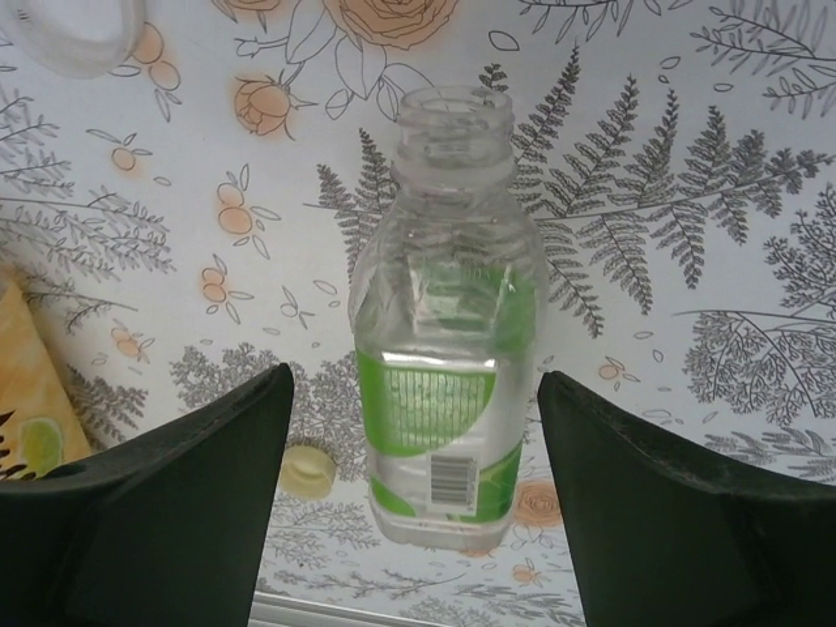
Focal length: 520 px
[request] The green label at [444, 379] vs. the pale yellow cap at [308, 468]: which is farther from the gripper fingertips?
[reply] pale yellow cap
[request] Is the end effector positioned to the left of the white cap at [72, 34]? (yes/no)
[reply] no
[request] In comparison to the pale yellow cap at [308, 468], how is the white cap at [72, 34] placed relative to the camera: farther or closer?
[reply] closer
